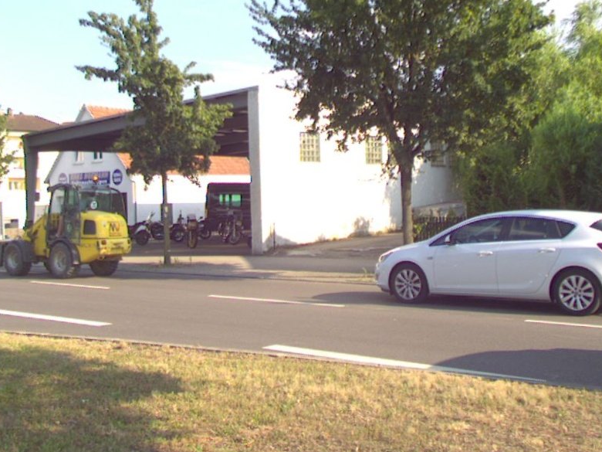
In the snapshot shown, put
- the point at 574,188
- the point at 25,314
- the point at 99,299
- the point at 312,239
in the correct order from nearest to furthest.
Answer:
1. the point at 25,314
2. the point at 99,299
3. the point at 574,188
4. the point at 312,239

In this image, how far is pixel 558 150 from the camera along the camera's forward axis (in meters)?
24.2

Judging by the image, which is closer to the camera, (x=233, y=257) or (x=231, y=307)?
(x=231, y=307)

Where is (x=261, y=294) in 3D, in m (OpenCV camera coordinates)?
(-0.78, 1.30, 14.98)

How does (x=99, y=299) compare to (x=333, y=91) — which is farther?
(x=333, y=91)

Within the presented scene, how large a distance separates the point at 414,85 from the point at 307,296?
5012 mm

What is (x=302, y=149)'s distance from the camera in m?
25.6

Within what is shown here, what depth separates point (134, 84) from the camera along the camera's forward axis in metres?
20.9

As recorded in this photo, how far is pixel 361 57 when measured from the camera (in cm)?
1634

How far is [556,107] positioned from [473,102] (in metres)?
11.6

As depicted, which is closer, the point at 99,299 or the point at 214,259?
the point at 99,299

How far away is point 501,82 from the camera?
15.2 m

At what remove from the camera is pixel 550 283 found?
11.0 m

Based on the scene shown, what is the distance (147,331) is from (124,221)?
864 centimetres

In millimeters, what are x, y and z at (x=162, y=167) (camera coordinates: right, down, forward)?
(-3832, -1580, 21130)

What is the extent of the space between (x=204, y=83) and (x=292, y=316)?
11.9 m

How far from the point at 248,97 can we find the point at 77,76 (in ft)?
18.4

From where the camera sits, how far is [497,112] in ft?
50.6

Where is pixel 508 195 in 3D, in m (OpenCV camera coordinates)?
(5.40, -0.78, 20.37)

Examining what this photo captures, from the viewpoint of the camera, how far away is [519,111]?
1577 cm

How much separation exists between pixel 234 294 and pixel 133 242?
433 centimetres

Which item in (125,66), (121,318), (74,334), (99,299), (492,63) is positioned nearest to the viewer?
(74,334)

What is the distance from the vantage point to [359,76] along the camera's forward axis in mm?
18667
